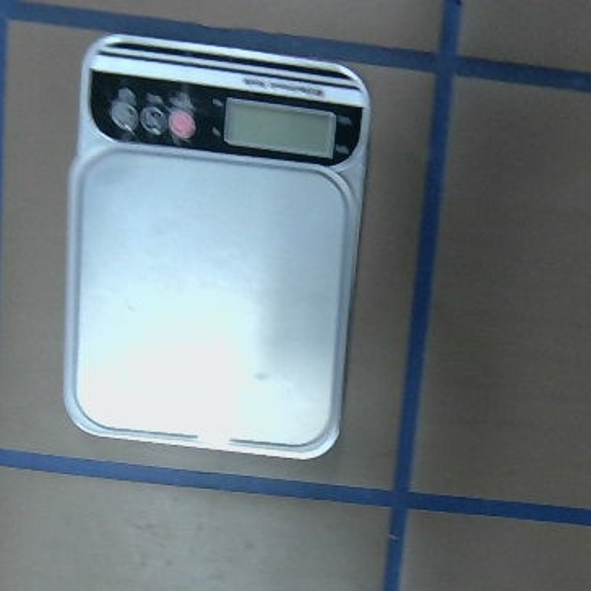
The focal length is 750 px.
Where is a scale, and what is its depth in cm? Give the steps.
Location: (218, 182)
Edge pixels: (190, 445), (231, 49)
Span in pixels = √((231 - 190)² + (445 - 49)²) = 398 px
Physical span ≈ 20.0 cm
Distance from the camera = focal length · physical span / span in pixels = 750 · 20.0 / 398 = 37.7 cm
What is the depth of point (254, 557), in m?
0.43
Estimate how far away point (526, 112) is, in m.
0.41
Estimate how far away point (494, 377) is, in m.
0.43
